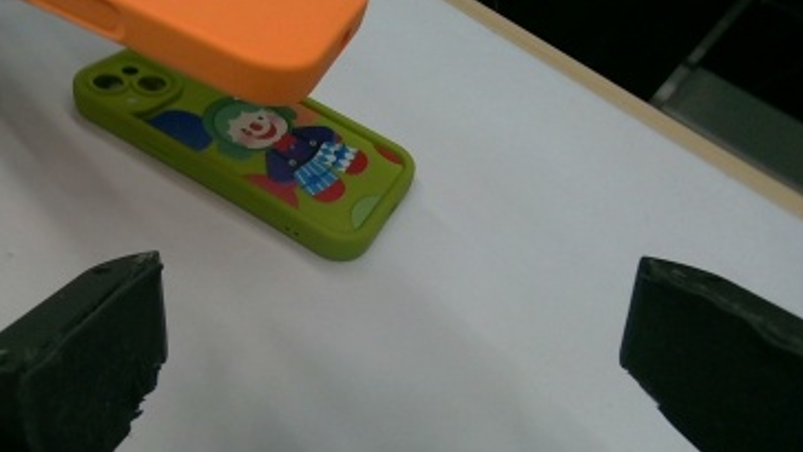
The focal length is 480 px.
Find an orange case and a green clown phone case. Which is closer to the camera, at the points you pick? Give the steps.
Orange case: pixel (253, 27), depth ≈ 11.1 cm
Green clown phone case: pixel (297, 165), depth ≈ 21.2 cm
Compare the depths: 11.1 < 21.2
Answer: orange case
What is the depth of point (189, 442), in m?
0.14
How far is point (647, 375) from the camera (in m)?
0.08
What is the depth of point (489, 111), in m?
0.30
